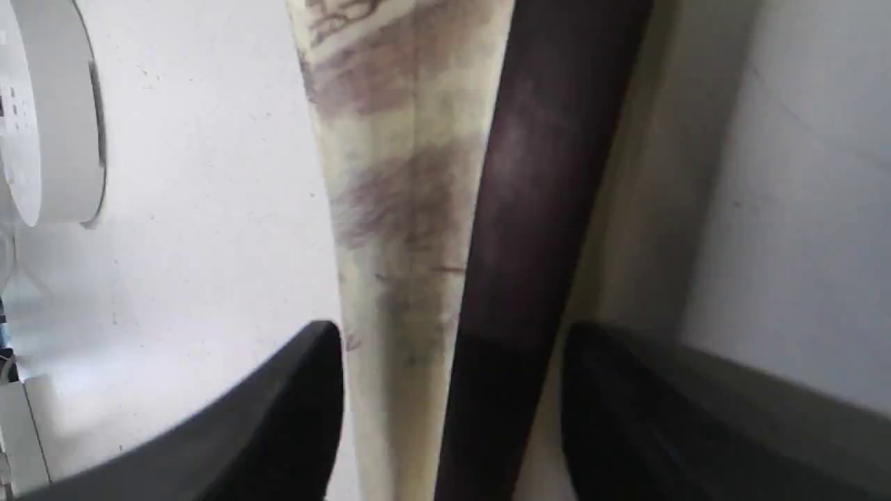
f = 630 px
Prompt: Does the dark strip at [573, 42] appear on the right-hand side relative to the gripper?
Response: yes

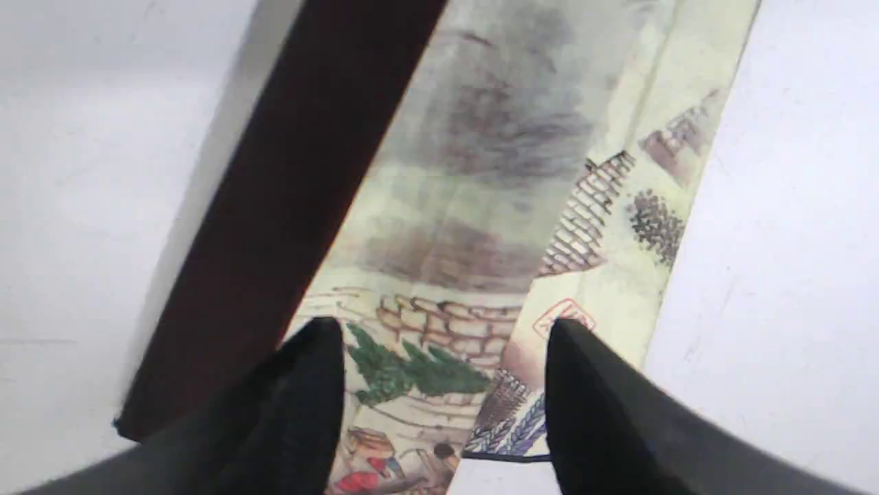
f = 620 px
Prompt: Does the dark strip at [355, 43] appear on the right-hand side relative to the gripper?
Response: no

